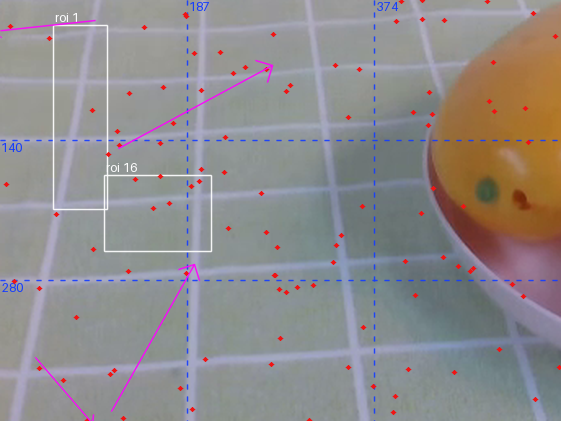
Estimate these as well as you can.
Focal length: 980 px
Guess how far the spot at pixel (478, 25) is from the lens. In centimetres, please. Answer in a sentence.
The depth is 43.2 cm.
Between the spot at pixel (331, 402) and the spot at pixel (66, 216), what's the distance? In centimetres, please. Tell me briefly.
Best guess: 12.4 cm.
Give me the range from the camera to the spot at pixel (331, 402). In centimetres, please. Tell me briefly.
Roughly 27.0 cm from the viewpoint.
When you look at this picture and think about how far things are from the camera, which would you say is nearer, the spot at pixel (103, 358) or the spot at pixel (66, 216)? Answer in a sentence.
The nearer one is the spot at pixel (103, 358).
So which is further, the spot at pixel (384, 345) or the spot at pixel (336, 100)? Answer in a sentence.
The spot at pixel (336, 100) is deeper.
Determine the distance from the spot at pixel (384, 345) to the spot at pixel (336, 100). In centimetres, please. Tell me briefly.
~13.3 cm
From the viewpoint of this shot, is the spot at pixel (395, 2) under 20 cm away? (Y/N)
N
